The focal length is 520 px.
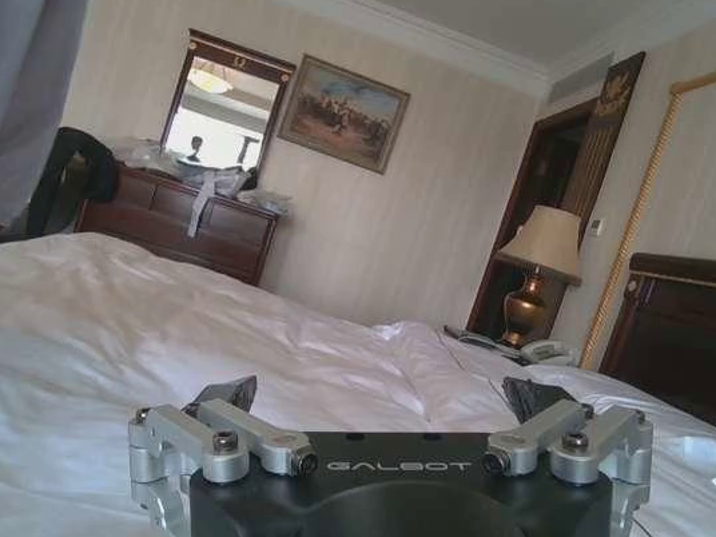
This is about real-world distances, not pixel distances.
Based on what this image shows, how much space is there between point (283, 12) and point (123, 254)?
8.773ft

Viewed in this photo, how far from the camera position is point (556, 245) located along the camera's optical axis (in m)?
2.516

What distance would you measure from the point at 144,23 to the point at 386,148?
6.188 feet

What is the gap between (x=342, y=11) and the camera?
3.710 metres

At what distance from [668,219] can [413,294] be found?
6.637 feet

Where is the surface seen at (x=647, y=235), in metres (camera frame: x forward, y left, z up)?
(2.286, -1.270, 0.144)

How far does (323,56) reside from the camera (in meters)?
3.723

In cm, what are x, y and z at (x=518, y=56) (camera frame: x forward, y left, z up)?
(385.6, -119.4, 157.3)

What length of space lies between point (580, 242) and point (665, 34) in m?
1.117

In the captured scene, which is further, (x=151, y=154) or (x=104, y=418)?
(x=151, y=154)

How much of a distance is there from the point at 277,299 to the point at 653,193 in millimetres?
1748

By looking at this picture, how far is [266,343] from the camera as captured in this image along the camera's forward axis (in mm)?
1169

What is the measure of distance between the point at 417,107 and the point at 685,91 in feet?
6.134

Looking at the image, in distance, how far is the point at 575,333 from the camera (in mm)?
2575

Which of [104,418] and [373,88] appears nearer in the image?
[104,418]

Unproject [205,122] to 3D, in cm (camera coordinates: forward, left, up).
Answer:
(363.1, 106.7, 102.3)

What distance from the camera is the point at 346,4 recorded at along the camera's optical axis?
3.710 meters

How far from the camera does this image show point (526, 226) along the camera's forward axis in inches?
105.36

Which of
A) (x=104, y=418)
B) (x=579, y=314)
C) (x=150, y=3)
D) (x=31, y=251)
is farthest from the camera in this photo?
(x=150, y=3)

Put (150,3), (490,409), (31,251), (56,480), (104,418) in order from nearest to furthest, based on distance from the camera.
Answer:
1. (56,480)
2. (104,418)
3. (490,409)
4. (31,251)
5. (150,3)

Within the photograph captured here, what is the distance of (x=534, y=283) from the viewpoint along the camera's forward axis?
266.4 centimetres

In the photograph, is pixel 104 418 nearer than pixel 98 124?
Yes

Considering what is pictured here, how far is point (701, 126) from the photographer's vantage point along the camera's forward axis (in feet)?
7.054
